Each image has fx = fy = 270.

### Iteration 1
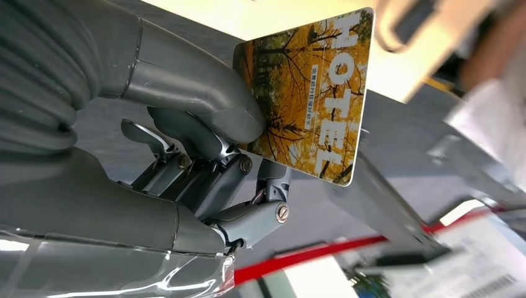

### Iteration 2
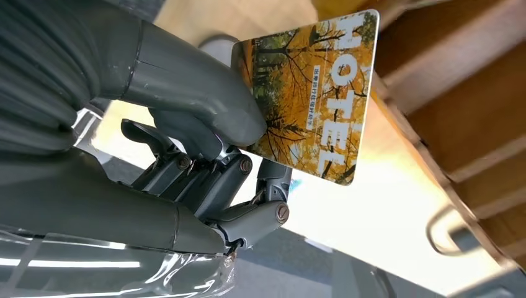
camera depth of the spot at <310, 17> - 0.175 m
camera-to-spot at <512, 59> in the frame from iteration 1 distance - 0.614 m
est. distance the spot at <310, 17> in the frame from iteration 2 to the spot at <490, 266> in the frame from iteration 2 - 0.473 m
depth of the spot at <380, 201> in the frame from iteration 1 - 1.172 m
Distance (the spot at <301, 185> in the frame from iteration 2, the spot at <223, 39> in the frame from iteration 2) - 0.143 m
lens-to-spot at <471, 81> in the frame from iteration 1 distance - 0.690 m
